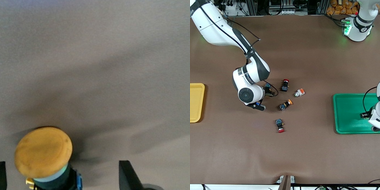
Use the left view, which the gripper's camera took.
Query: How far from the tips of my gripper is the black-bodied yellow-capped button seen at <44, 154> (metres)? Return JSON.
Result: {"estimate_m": 0.038}
